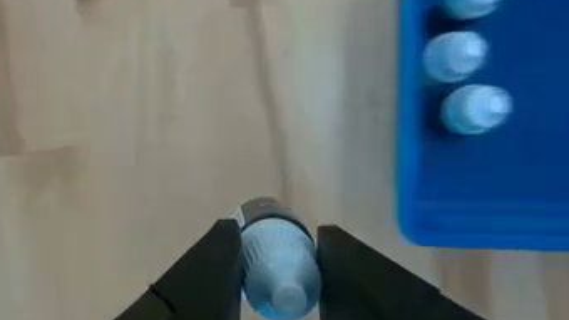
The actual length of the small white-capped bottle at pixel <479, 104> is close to 0.02m.
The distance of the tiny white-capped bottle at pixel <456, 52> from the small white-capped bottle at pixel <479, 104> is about 0.02m.
